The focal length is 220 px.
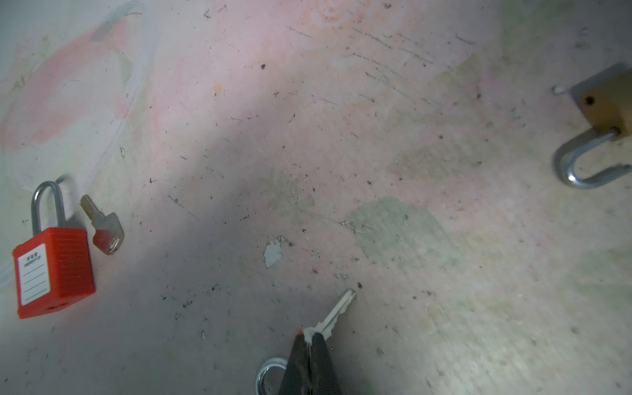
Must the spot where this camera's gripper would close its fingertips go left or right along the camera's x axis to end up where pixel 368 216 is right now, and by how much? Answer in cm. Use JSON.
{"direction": "right", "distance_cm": 3.1}

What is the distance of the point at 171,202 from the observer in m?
0.144

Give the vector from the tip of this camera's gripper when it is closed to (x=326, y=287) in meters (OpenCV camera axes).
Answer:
(0.010, -0.017, 0.017)

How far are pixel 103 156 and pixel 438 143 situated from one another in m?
0.224

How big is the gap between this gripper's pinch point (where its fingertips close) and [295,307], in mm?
22

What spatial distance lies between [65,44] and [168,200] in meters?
0.185

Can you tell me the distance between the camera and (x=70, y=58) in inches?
7.48

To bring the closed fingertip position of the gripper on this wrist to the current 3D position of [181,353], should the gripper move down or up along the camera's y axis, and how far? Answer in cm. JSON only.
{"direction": "down", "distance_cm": 2.4}

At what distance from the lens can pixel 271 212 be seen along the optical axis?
0.124 m

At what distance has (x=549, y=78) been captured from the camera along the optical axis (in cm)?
9.6

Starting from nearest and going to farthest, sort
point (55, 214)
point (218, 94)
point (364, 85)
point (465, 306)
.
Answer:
point (465, 306) → point (364, 85) → point (218, 94) → point (55, 214)

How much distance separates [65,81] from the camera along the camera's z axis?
18.9cm

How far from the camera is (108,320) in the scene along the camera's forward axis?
0.148 metres

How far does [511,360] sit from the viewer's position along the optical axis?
8.9 centimetres

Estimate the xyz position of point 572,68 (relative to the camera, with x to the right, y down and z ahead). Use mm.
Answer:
(112, -58, 94)

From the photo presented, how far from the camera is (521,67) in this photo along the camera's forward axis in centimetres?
9.9

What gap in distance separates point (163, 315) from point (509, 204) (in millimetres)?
191

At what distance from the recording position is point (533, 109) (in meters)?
0.096

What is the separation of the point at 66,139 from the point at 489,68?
0.290 meters

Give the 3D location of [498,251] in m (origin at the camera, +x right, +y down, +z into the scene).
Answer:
(0.081, 0.014, 0.094)

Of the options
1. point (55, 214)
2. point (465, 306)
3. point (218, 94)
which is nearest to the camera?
point (465, 306)

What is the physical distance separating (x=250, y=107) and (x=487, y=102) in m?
0.123

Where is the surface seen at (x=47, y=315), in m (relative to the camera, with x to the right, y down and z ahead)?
(-0.194, 0.069, 0.165)

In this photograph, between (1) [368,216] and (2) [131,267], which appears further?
(2) [131,267]

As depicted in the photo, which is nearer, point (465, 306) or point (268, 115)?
point (465, 306)

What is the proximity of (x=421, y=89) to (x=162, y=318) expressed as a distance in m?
0.189
